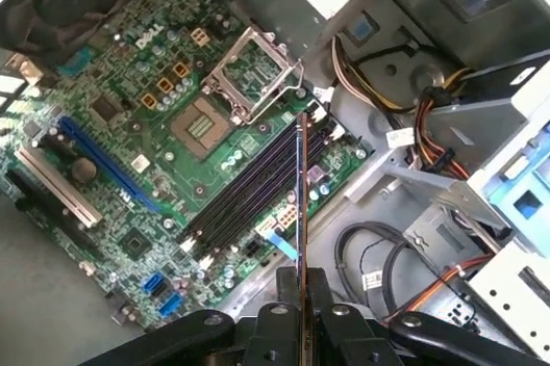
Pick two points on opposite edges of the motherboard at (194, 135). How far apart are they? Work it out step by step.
Physical size ≈ 24.9 cm
Edges: (73, 258), (282, 47)
Size in pixels = √((282 - 73)² + (258 - 47)²) = 297 px
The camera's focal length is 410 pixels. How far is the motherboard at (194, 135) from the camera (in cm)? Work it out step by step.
Depth = focal length · physical size / size in pixels = 410 · 24.9 / 297 = 34.4 cm
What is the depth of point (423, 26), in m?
0.347
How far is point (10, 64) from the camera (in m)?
0.309
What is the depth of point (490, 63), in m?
0.302
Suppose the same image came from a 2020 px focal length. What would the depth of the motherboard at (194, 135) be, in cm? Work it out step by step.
Depth = focal length · physical size / size in pixels = 2020 · 24.9 / 297 = 169.4 cm
